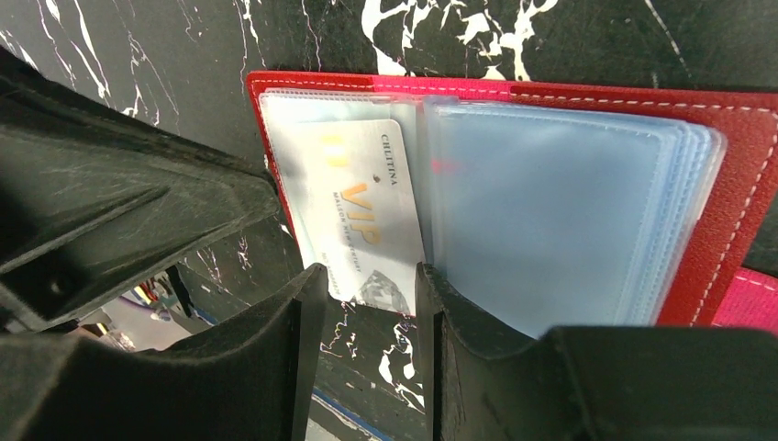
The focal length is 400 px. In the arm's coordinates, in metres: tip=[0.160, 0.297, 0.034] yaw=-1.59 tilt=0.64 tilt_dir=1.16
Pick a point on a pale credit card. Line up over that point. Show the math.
Pale credit card: at (341, 161)
Going straight down, the gripper lands at: (387, 253)
Error right in the picture ≈ -0.019 m
Error up in the picture ≈ 0.036 m
Picture right, in the arm's axes = (cos(yaw), sin(yaw)) = (cos(-1.59), sin(-1.59)) = (-0.019, -1.000)
Picture up, in the arm's axes = (-sin(yaw), cos(yaw)) = (1.000, -0.019)
Move = error right × picture right + error up × picture up = -0.019 × (-0.019, -1.000) + 0.036 × (1.000, -0.019) = (0.036, 0.018) m
New position = tip + move = (0.160, 0.297) + (0.036, 0.018) = (0.196, 0.315) m
Length of the move = √(0.036² + 0.018²) = 0.040 m
Already lined up (within 0.02 m)? 0.040 ≥ 0.02, so no
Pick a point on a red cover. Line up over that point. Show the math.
Red cover: at (741, 114)
Going straight down, the gripper lands at: (387, 253)
Error right in the picture ≈ 0.084 m
Error up in the picture ≈ 0.074 m
Picture right, in the arm's axes = (cos(yaw), sin(yaw)) = (cos(-1.59), sin(-1.59)) = (-0.019, -1.000)
Picture up, in the arm's axes = (-sin(yaw), cos(yaw)) = (1.000, -0.019)
Move = error right × picture right + error up × picture up = 0.084 × (-0.019, -1.000) + 0.074 × (1.000, -0.019) = (0.072, -0.085) m
New position = tip + move = (0.160, 0.297) + (0.072, -0.085) = (0.232, 0.212) m
Length of the move = √(0.072² + (-0.085)²) = 0.111 m
Already lined up (within 0.02 m)? 0.111 ≥ 0.02, so no
